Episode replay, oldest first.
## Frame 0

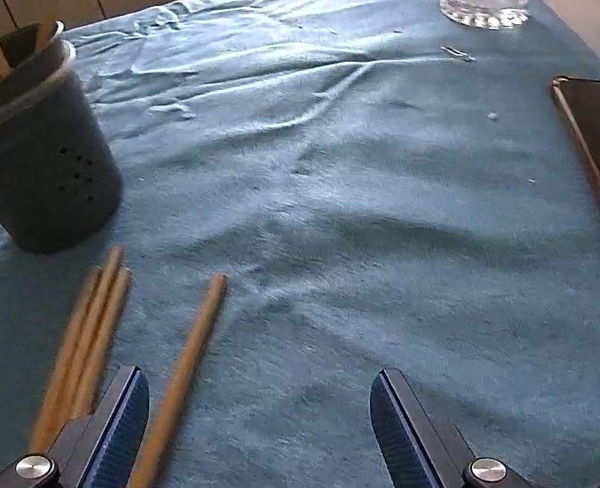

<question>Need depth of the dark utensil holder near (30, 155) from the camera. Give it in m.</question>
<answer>0.184</answer>
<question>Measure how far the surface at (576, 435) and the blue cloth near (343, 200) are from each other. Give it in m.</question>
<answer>0.144</answer>
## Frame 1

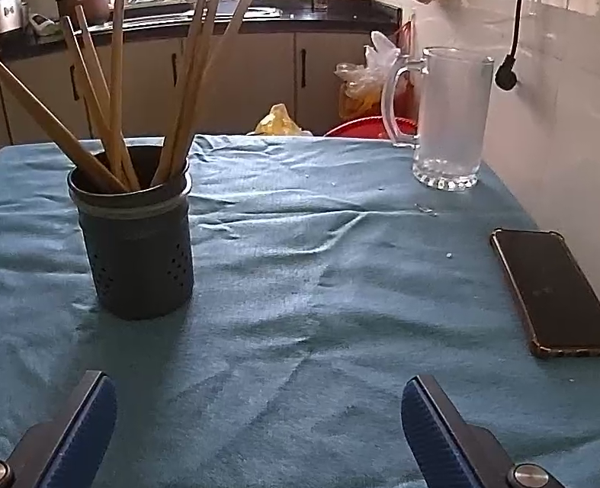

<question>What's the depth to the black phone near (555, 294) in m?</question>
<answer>0.338</answer>
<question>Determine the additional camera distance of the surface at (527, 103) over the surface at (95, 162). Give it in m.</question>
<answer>0.362</answer>
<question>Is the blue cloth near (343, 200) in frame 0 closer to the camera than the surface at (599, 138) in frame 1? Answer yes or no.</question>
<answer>Yes</answer>
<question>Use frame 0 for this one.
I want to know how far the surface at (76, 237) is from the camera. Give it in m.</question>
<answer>0.225</answer>
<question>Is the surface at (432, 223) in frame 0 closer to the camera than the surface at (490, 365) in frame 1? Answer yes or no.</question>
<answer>Yes</answer>
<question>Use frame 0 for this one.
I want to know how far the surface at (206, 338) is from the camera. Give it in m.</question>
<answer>0.180</answer>
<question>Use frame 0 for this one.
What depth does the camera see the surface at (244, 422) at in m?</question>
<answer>0.155</answer>
